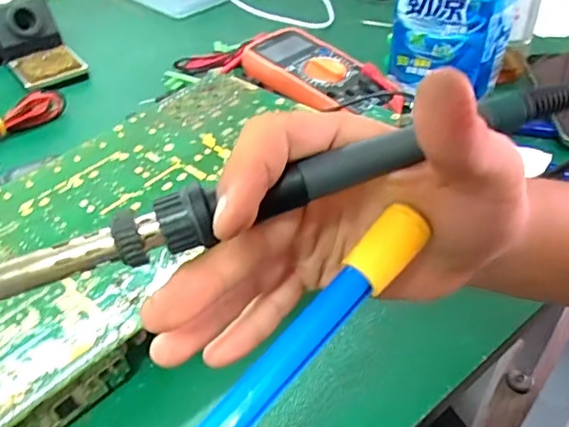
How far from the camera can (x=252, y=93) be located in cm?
49.6

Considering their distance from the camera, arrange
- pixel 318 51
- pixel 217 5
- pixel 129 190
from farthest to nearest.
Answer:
pixel 217 5 → pixel 318 51 → pixel 129 190

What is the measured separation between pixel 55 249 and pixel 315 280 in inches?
4.20

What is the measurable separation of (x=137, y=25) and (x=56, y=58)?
0.237 m

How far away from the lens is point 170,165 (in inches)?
16.92

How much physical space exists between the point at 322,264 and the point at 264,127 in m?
0.080

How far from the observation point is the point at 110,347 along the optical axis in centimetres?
31.2

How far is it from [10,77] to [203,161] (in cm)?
35.4

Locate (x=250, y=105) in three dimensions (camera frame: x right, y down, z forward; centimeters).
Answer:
(-3.0, -9.5, 48.5)

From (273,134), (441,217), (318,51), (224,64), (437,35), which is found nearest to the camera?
(273,134)

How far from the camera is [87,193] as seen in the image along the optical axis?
0.414 meters

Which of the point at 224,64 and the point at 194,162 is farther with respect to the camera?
the point at 224,64

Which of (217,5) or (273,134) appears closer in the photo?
(273,134)

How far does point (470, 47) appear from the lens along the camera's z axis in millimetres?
501

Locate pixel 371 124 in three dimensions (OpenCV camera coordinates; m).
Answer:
(0.033, -0.034, 0.207)

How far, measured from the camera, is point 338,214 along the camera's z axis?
8.89 inches

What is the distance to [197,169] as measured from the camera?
0.420 m

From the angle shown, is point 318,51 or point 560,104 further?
point 318,51

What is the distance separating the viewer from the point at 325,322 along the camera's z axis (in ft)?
0.656

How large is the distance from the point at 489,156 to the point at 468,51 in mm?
377

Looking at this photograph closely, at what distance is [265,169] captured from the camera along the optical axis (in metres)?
0.170

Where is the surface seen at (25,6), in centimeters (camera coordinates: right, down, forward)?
(-30.0, -24.0, 63.7)

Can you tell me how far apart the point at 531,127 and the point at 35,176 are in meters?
0.440
